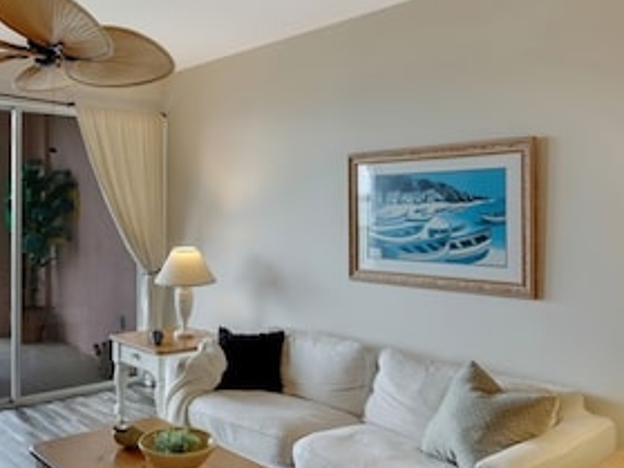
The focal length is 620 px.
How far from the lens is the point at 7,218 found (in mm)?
4397

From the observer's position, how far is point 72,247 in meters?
4.83

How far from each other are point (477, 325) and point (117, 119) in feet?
10.2

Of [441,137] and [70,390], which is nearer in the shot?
[441,137]

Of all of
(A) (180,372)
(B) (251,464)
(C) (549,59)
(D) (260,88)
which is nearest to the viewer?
(B) (251,464)

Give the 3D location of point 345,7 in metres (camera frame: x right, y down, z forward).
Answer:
(0.17, -1.31, 3.61)

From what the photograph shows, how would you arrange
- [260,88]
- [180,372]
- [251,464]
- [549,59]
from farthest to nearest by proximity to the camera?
1. [260,88]
2. [180,372]
3. [549,59]
4. [251,464]

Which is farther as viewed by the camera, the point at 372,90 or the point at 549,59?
the point at 372,90

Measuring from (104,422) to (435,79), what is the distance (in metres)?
3.08

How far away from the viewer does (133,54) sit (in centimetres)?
234

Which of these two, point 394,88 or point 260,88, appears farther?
point 260,88

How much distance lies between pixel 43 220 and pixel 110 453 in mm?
2690

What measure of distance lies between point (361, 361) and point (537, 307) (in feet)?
3.07

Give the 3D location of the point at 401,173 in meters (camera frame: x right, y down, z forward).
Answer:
(0.46, -0.34, 3.54)

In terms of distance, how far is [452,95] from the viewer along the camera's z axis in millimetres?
3363

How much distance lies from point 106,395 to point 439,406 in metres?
2.93

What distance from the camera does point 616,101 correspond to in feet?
9.43

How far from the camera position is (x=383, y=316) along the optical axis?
3677mm

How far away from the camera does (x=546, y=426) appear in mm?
2641

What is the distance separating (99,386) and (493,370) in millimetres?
3184

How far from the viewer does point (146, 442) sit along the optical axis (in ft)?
7.41

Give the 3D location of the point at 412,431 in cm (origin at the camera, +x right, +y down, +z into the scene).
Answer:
(44, 91, 305)

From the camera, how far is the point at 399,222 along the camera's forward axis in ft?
11.6
